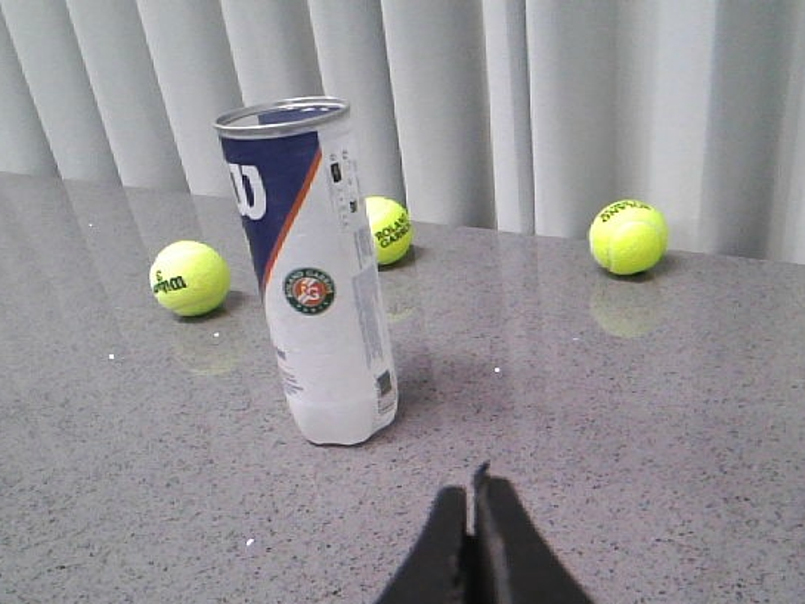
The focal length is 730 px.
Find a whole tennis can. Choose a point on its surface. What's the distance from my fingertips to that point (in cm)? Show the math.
Where the fingertips would meet: pixel (480, 536), depth ~ 11.7 cm
Whole tennis can: pixel (315, 282), depth ~ 41.0 cm
Forward = object depth - fingertip depth = 41.0 - 11.7 = 29.3 cm
Right of the fingertips ~ -8.6 cm
Down from the fingertips ~ -6.3 cm
Straight-line distance = sqrt(forward**2 + right**2 + down**2) = sqrt(29.3**2 + (-8.6)**2 + (-6.3)**2) = 31.2 cm
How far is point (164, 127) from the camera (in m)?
1.049
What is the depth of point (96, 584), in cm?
39.4
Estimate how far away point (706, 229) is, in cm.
69.5
